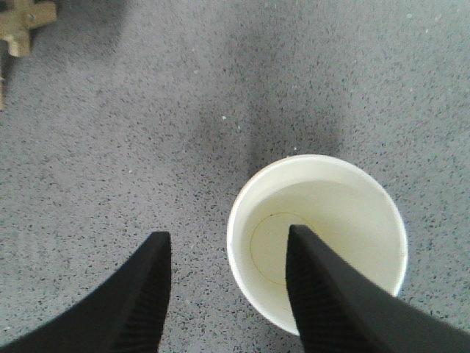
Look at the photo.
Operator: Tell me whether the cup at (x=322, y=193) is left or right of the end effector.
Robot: Easy: right.
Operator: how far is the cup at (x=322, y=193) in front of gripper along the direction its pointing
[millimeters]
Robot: Estimated 92 millimeters.
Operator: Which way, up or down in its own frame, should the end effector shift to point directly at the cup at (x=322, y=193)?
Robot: You'd move down.
